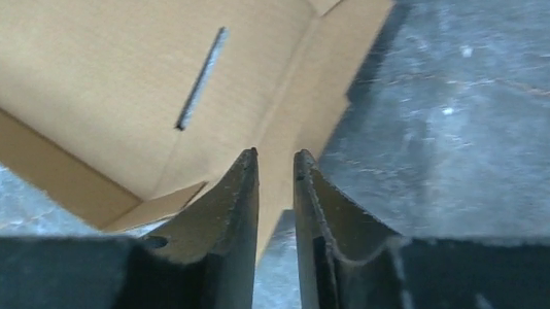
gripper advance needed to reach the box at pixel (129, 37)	72 mm.
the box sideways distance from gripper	Left by 68 mm.
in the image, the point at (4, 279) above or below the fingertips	Below.
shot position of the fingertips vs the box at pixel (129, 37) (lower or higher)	Lower.
